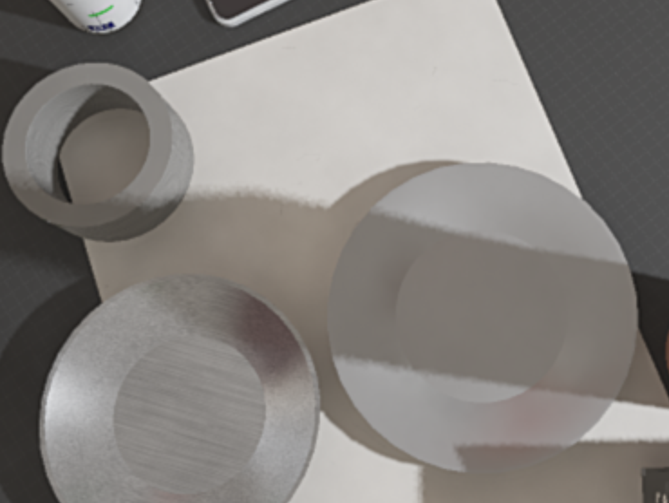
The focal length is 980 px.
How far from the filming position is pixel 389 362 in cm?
59.7

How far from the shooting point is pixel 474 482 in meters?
0.59

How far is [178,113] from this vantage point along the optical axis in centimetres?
65.3

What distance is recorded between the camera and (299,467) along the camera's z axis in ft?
1.90

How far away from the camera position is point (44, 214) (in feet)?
1.97

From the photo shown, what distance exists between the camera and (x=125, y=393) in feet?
2.03

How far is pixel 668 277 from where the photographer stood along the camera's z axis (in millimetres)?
592

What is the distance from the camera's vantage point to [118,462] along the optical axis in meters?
0.61

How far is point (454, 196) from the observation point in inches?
23.85
